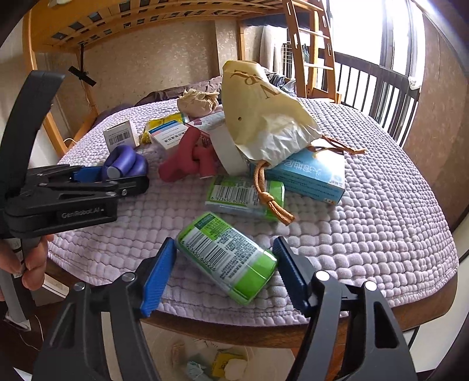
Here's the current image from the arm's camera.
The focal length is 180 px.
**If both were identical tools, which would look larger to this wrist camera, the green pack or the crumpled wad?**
The green pack.

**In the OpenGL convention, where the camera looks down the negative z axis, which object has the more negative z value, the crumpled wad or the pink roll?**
The crumpled wad.

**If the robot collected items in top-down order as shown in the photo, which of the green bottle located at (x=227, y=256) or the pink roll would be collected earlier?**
The pink roll.

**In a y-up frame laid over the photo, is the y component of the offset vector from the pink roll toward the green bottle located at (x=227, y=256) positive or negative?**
Negative.

